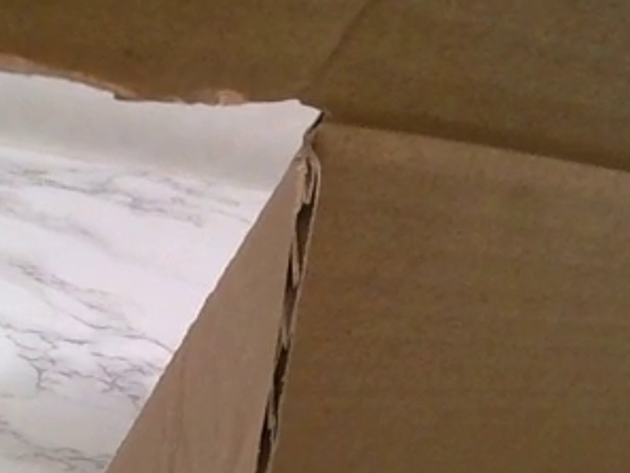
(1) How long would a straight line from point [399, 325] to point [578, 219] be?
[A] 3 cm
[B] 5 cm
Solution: A
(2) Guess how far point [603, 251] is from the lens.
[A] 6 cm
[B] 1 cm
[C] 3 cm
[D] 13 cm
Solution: D
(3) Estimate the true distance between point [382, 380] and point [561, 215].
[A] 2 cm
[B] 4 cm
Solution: B
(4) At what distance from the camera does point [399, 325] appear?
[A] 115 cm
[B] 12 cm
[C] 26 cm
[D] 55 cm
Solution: B
